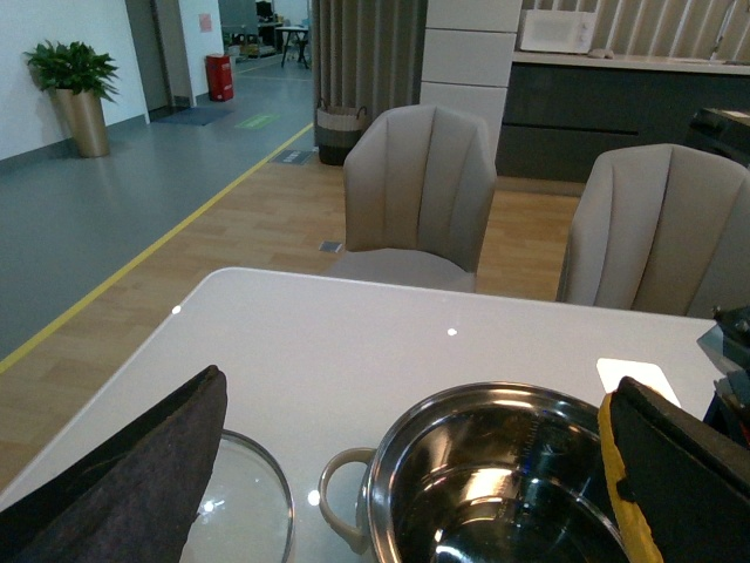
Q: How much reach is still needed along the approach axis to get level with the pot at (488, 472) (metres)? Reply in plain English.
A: In the gripper's forward direction, the gap from the tips to the pot at (488, 472) measures 0.195 metres.
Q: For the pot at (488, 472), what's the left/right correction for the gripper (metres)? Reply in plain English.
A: The sideways correction needed to align the end effector with the pot at (488, 472) is 0.091 metres right.
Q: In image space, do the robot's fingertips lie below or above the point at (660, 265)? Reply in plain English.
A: In the picture, the robot's fingertips are below the point at (660, 265).
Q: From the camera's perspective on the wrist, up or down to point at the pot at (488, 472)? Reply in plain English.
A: Seen from the hand camera, aiming at the pot at (488, 472) calls for a shift down.
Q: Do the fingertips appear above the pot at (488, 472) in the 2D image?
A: Yes.
